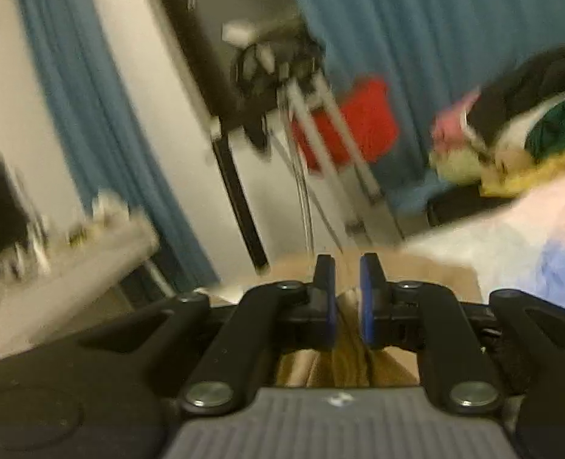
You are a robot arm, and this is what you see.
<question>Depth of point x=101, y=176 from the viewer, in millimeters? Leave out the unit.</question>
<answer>1959</answer>
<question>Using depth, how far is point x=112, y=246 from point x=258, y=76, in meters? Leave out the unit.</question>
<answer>1.012</answer>
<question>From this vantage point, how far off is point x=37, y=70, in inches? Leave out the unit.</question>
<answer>74.3</answer>
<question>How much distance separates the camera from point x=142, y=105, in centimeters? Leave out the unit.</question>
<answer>190.0</answer>
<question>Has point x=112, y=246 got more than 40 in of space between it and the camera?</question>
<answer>Yep</answer>
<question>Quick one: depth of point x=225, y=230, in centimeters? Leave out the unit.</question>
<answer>199.7</answer>
